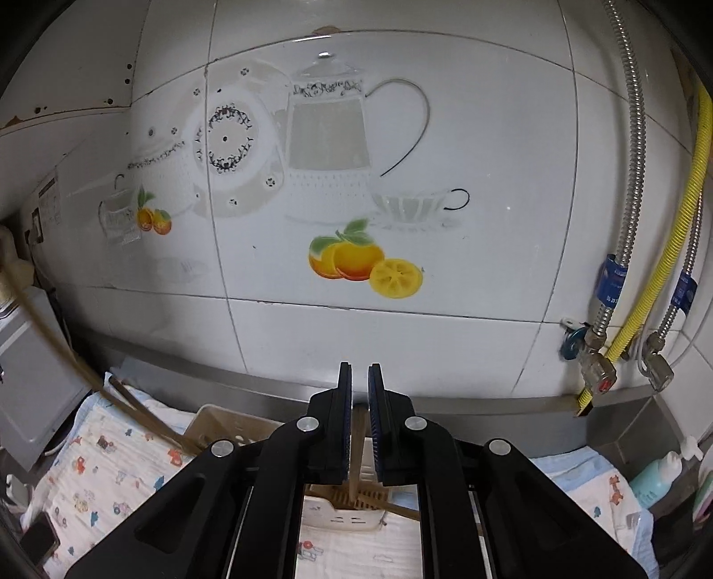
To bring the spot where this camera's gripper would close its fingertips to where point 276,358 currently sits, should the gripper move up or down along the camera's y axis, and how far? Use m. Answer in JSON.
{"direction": "down", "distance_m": 0.028}

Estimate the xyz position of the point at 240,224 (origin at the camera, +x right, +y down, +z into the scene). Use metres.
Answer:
(-0.107, -0.073, 0.231)

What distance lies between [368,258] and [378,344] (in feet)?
0.30

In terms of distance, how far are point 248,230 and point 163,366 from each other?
0.854ft

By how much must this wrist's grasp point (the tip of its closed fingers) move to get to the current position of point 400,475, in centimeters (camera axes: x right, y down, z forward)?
(1.2, 1.3, -6.2)

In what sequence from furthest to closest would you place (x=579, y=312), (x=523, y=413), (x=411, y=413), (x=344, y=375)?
1. (x=523, y=413)
2. (x=579, y=312)
3. (x=344, y=375)
4. (x=411, y=413)

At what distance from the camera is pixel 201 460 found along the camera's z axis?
5.8 cm

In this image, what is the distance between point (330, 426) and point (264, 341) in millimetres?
235

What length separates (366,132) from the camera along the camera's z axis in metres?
0.18

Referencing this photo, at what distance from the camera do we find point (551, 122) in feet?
0.47

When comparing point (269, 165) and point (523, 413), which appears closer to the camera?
point (269, 165)

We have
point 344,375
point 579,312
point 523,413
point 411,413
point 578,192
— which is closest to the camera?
point 411,413

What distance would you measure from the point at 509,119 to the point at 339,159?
0.14 metres

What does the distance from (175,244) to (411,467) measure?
30.5 cm

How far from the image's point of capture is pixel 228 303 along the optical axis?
279mm

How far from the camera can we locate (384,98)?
0.537 feet

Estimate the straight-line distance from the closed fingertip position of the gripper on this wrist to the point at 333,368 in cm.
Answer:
17.5

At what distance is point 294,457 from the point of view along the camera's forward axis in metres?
0.07

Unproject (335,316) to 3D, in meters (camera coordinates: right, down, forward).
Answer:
(-0.019, 0.013, 0.264)

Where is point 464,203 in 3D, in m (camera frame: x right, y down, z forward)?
(0.086, -0.078, 0.195)

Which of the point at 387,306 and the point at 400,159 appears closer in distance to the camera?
the point at 400,159

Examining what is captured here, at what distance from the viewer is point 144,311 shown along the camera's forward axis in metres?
0.31

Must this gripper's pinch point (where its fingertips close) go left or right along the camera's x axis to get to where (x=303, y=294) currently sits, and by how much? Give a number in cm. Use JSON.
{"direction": "left", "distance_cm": 5.1}

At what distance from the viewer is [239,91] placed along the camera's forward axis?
0.554 feet

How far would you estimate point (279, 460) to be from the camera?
0.06 m

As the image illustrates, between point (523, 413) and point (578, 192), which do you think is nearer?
point (578, 192)

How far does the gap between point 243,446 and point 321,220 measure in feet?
0.62
